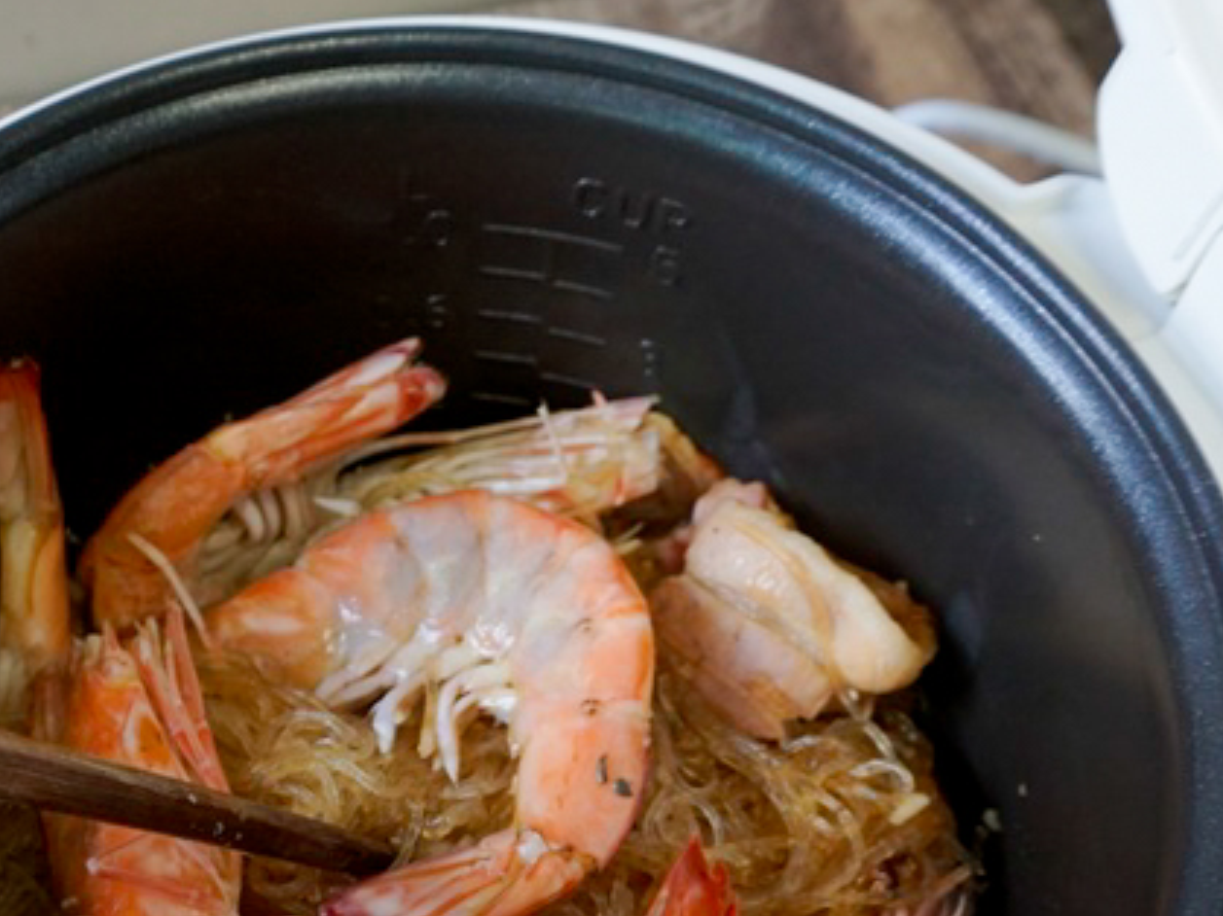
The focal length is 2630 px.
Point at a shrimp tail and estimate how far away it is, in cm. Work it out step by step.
Location: (21, 538)
Opposite edges: (7, 360), (36, 724)
Apparent size = √((36 − 7)² + (724 − 360)²) = 365 px
Actual size ≈ 5.2 cm
Distance from the camera = focal length × actual size / apparent size = 2630 × 5.2 / 365 = 37.5 cm
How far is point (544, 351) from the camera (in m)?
0.40
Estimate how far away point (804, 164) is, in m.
0.35
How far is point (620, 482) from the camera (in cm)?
39.2
